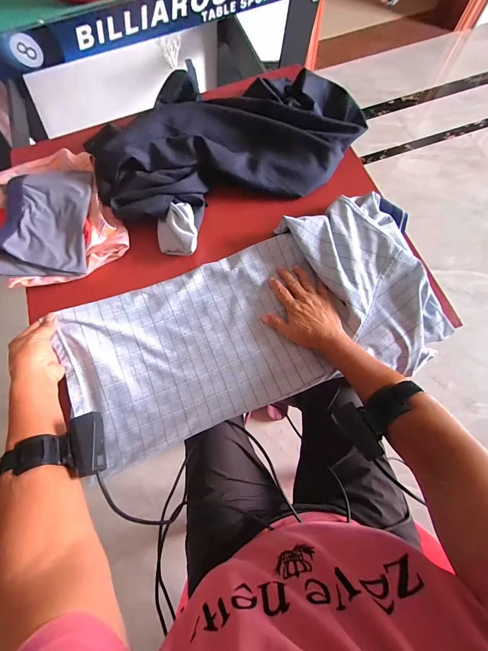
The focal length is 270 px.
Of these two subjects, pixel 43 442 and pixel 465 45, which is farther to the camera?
pixel 465 45

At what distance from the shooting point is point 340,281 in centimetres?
43.7

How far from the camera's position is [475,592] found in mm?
190

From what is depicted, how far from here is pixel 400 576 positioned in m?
0.22

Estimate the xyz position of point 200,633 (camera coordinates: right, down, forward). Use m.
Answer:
(-0.036, 0.254, 0.221)

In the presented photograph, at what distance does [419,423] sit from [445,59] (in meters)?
2.15

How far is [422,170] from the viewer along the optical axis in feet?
3.82

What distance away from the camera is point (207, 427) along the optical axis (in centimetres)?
41.7

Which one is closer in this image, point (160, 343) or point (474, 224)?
point (160, 343)

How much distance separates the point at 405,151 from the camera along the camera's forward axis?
119.9 cm

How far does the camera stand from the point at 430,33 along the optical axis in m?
1.41

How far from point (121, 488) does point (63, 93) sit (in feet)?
5.43

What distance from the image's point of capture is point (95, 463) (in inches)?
12.55

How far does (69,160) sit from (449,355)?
4.160ft

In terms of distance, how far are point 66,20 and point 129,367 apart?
71.6 cm

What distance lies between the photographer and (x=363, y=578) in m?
0.23

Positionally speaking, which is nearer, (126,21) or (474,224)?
(126,21)

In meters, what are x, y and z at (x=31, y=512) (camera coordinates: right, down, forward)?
(-0.209, 0.183, 0.265)

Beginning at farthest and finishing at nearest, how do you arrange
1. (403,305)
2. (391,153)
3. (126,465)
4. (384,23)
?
(384,23) > (391,153) > (403,305) > (126,465)

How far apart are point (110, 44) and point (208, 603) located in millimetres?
985

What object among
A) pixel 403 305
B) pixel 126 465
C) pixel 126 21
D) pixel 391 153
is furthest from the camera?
pixel 391 153

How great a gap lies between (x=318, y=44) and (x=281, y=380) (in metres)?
1.71

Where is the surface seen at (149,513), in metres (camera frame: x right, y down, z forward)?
(-0.310, 0.616, 0.882)
